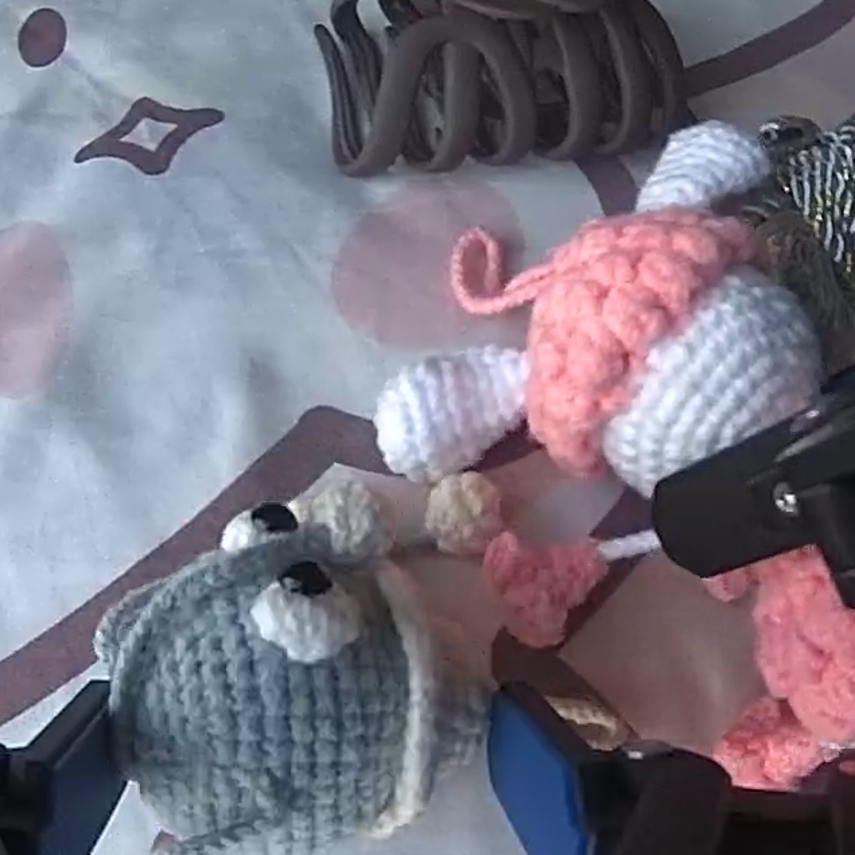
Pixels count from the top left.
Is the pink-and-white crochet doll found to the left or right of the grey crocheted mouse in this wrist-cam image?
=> right
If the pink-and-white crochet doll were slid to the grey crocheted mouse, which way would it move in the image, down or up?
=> down
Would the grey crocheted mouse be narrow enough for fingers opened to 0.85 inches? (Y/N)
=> N
